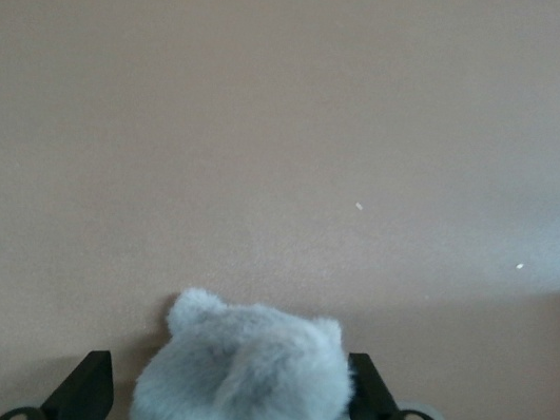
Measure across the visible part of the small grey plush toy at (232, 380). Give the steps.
True span ~ 6.9 cm
Edge pixels: (138, 380), (350, 380)
Span in the image = 350 - 138 = 212 px
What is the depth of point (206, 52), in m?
0.218
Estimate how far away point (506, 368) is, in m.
0.249
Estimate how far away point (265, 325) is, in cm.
13.4
